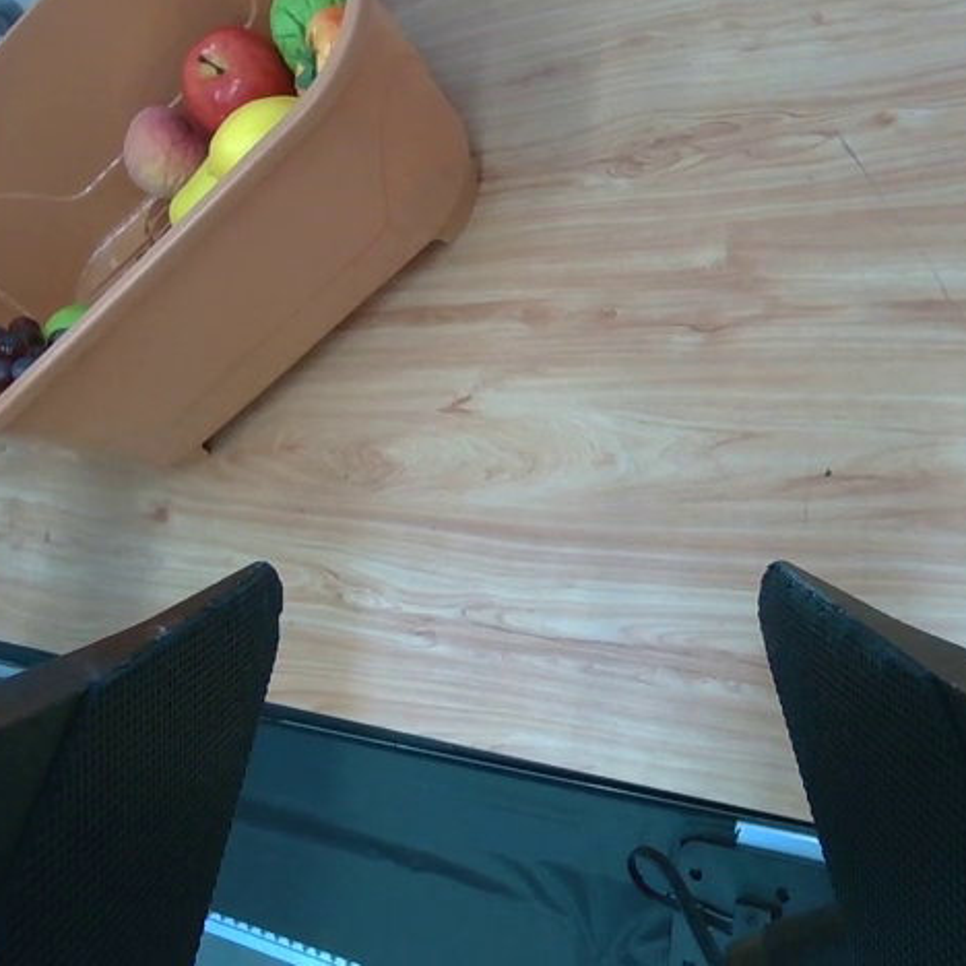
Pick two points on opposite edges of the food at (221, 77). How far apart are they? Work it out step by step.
Physical size ≈ 7.2 cm
Endpoints: (184, 95), (276, 52)
Size in the image = √((276 - 184)² + (95 - 52)²) = 102 px
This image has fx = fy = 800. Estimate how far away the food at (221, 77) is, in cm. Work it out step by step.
Distance from the camera = focal length · physical size / size in the image = 800 · 7.2 / 102 = 56.5 cm
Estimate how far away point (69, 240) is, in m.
0.651
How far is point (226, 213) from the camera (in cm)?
40.7
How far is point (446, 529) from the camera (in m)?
0.491
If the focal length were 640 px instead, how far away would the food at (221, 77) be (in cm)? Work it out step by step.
Distance from the camera = focal length · physical size / size in the image = 640 · 7.2 / 102 = 45.2 cm
